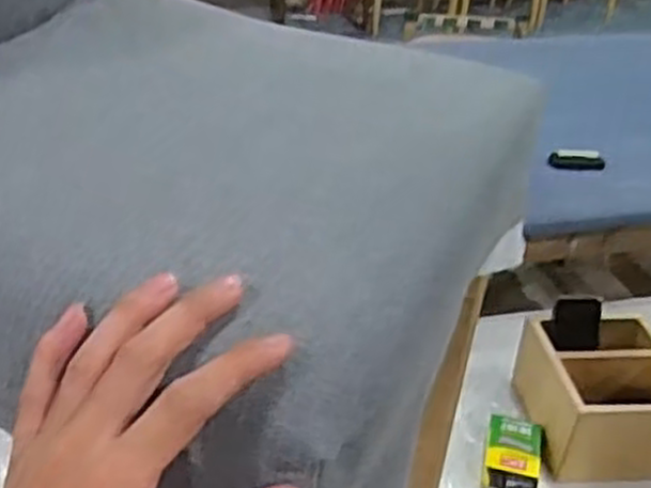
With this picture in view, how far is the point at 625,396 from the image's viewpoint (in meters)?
1.331

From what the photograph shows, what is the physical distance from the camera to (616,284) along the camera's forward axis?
2636 millimetres

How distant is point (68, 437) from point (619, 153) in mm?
1698

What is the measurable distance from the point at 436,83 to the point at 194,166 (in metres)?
0.198

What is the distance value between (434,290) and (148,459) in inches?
6.41

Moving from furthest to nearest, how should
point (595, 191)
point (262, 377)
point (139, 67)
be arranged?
point (595, 191) → point (139, 67) → point (262, 377)

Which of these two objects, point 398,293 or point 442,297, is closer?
point 398,293

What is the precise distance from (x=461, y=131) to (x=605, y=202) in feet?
4.487

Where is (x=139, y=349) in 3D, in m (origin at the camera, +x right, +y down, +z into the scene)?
(-0.071, 0.040, 0.315)

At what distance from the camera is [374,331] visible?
34.7 cm

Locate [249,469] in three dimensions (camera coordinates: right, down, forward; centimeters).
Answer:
(-2.9, 8.6, 31.9)

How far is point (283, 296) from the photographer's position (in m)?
0.346

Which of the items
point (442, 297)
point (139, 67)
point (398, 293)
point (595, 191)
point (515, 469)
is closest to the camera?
point (398, 293)

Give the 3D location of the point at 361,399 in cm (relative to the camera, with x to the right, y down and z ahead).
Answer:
(1.4, 6.2, 33.4)

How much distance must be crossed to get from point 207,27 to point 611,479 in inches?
37.02

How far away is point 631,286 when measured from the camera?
2.622m

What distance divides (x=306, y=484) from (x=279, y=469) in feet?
0.038

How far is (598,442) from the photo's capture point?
1.212 meters

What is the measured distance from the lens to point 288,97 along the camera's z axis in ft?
1.670

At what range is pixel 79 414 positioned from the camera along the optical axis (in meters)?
0.304

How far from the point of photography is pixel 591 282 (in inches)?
105.86

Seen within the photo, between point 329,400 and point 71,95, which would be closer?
point 329,400

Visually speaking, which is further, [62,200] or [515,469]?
[515,469]
